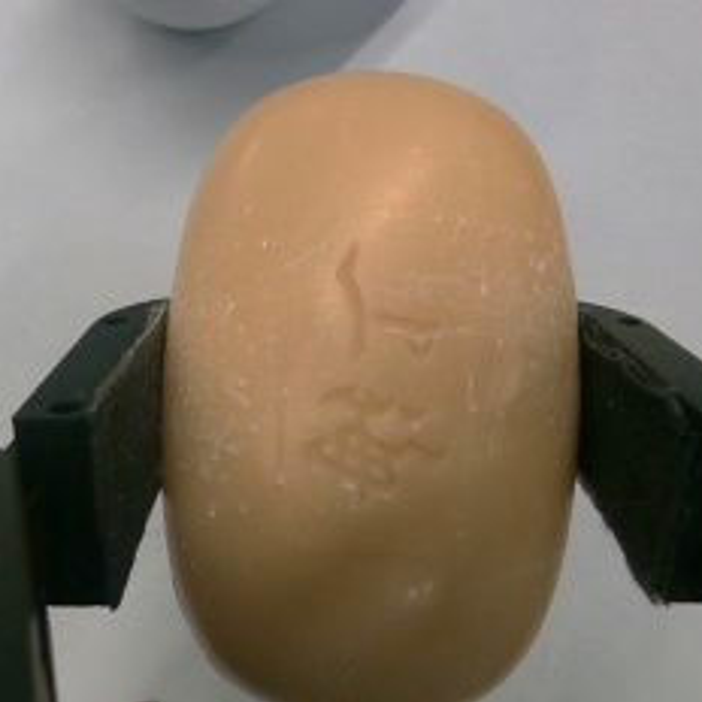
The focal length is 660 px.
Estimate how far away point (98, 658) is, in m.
0.177
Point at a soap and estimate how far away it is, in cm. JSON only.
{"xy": [370, 364], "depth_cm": 7.6}
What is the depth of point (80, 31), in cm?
20.5
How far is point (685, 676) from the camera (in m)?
0.178
